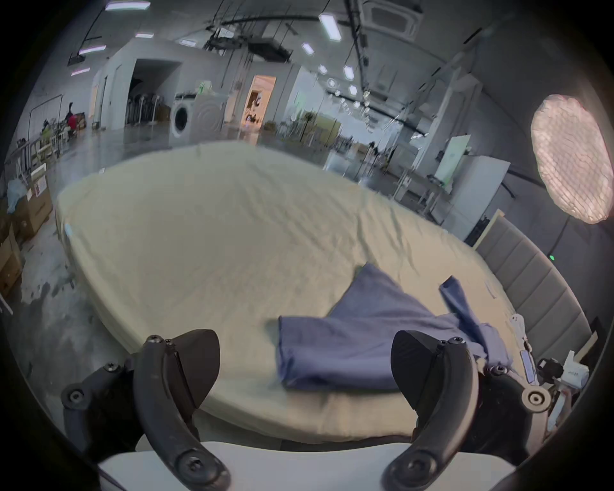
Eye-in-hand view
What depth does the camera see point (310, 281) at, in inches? 12 in
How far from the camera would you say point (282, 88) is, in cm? 505 cm
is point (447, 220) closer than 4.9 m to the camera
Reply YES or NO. YES
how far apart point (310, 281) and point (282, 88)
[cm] 764 cm
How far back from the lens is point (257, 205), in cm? 45 cm
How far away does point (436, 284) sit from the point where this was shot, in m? 0.45 m
